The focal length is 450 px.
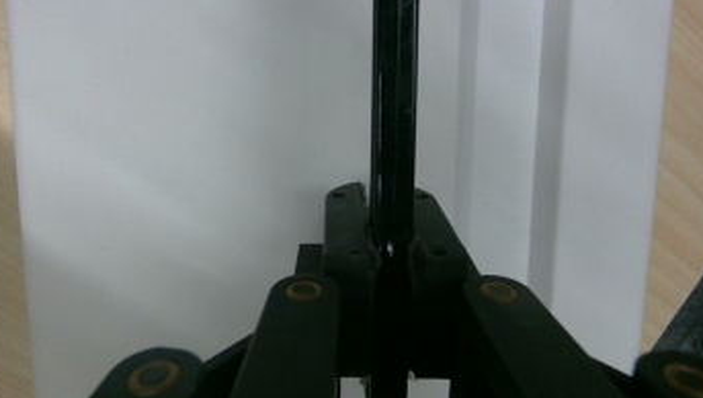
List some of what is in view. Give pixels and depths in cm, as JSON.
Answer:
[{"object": "tray", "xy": [160, 150], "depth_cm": 11.6}]

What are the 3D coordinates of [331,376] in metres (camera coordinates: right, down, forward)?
(-0.003, 0.021, 0.054)

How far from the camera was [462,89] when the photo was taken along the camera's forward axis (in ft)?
0.458

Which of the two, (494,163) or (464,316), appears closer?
(464,316)

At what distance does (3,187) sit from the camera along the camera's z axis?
0.415ft

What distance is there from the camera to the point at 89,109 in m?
0.111

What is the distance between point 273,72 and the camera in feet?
0.394

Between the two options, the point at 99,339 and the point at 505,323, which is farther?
the point at 99,339

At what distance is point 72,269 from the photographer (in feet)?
0.369

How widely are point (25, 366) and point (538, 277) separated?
165 mm

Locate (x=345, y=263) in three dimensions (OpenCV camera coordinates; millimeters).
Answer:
(-1, 11, 76)

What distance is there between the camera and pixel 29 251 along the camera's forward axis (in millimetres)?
111

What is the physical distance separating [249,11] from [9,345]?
12.3 centimetres

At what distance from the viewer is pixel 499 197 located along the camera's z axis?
0.145 m

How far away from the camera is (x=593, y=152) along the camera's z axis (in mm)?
144

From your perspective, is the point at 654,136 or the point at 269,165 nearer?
the point at 269,165

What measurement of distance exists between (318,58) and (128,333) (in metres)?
0.091

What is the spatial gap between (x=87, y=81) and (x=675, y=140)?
0.643ft
